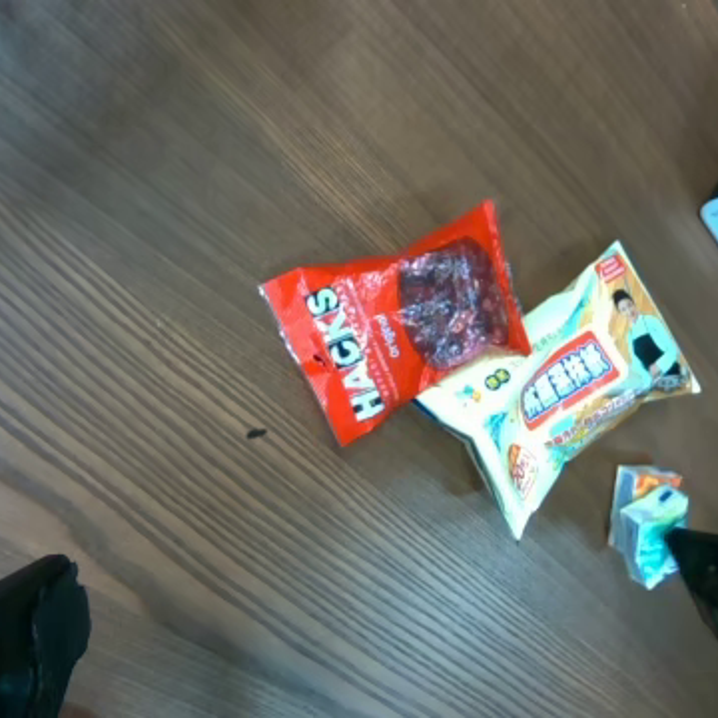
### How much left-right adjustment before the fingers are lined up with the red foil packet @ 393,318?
Left 1.1cm

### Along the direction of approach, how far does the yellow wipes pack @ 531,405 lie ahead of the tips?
34.2cm

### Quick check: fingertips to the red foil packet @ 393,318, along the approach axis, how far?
31.0cm

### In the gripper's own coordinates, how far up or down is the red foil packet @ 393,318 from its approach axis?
Down 8.4cm

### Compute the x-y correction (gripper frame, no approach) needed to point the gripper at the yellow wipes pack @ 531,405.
Right 8.8cm; down 16.7cm

